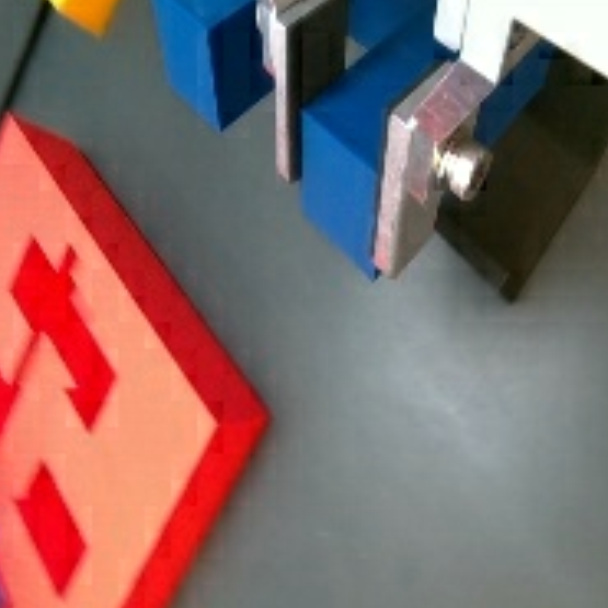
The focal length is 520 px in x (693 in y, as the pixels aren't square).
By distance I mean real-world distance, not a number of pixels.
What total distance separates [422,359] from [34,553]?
0.243 m

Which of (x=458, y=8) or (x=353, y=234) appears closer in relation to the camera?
(x=458, y=8)

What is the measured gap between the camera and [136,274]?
1.017 ft

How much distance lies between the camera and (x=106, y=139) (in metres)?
0.380

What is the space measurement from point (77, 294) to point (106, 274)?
95 mm

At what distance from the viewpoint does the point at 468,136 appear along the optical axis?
0.378 feet

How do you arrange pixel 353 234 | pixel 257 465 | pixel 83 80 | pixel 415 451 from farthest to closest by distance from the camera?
pixel 83 80, pixel 257 465, pixel 415 451, pixel 353 234

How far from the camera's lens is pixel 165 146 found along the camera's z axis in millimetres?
353

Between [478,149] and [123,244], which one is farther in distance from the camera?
[123,244]

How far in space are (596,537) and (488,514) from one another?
4.6 centimetres

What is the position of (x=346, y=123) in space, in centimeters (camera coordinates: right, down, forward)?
(1.2, -3.8, 14.4)

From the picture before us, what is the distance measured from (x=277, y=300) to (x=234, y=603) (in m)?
0.137

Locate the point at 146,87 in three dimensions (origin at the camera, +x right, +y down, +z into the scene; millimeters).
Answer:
(-111, -115, 365)

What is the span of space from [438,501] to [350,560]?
55 mm

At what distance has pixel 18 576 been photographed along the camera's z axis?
1.034ft

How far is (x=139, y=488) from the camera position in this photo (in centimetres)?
27.4

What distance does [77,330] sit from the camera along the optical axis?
353 mm

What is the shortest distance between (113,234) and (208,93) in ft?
0.554

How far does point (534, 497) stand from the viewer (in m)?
0.234

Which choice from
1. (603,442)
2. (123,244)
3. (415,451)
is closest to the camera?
(603,442)

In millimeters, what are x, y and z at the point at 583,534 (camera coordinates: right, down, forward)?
(124, 77, 224)

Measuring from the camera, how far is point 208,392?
269 mm

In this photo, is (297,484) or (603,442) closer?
(603,442)
